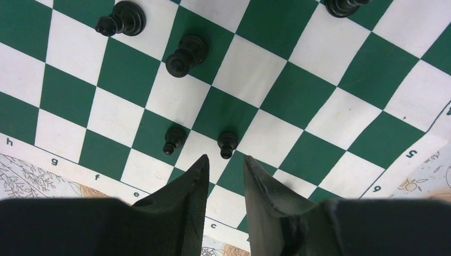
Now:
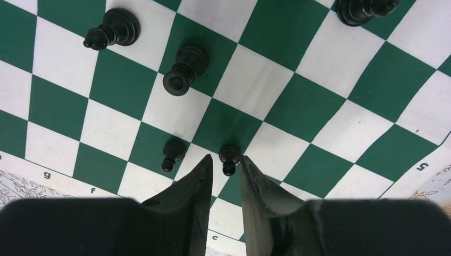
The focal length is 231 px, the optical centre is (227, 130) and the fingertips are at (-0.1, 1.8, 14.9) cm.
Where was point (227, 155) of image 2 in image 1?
[225, 140]
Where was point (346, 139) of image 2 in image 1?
[338, 126]
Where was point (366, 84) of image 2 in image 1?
[355, 72]
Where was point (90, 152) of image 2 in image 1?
[95, 138]
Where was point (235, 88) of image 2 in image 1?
[233, 76]
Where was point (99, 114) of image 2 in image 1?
[105, 101]
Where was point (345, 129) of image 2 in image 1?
[337, 116]
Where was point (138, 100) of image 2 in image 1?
[142, 88]
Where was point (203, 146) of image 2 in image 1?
[203, 133]
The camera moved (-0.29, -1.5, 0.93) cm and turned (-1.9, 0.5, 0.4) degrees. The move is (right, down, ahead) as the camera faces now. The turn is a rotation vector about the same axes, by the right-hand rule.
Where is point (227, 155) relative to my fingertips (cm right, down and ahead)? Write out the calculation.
In image 1: (225, 140)
Lens distortion: small
With the camera's turn undone = (225, 140) rotated by (1.9, -0.5, -0.4) degrees = (223, 132)
Parallax in y = 132 - 155 = -23 px
Pixels from centre = 132 - 130 = 2 px
Depth = (focal length * move down - pixels from centre * move ahead) / parallax = (231 * (-1.5) - 2 * 0.93) / (-23) = (-346.5 - 1.86) / (-23) = -348.36 / (-23) = 15.1 cm
Right of the camera = (x - centre x) * depth / focal length = (227 - 227) * 15.1 / 231 = 0.0 cm
Down from the camera = (y - centre y) * depth / focal length = (155 - 130) * 15.1 / 231 = 1.6 cm
From the fingertips = (right, down, depth) - fingertips = (0.0, 1.6, 15.1) - (-0.1, 1.8, 14.9) = (0.1, -0.2, 0.2) cm
Between the fingers? yes
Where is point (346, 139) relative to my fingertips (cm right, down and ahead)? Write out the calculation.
In image 1: (338, 126)
Lens distortion: small
With the camera's turn undone = (338, 126) rotated by (1.9, -0.5, -0.4) degrees = (336, 118)
Parallax in y = 118 - 139 = -21 px
Pixels from centre = 118 - 130 = -12 px
Depth = (focal length * move down - pixels from centre * move ahead) / parallax = (231 * (-1.5) - (-12) * 0.93) / (-21) = (-346.5 - (-11.16)) / (-21) = -335.34 / (-21) = 16.0 cm
Right of the camera = (x - centre x) * depth / focal length = (346 - 227) * 16.0 / 231 = 8.2 cm
Down from the camera = (y - centre y) * depth / focal length = (139 - 130) * 16.0 / 231 = 0.6 cm
From the fingertips = (right, down, depth) - fingertips = (8.2, 0.6, 16.0) - (-0.1, 1.8, 14.9) = (8.3, -1.2, 1.1) cm
Between the fingers? no
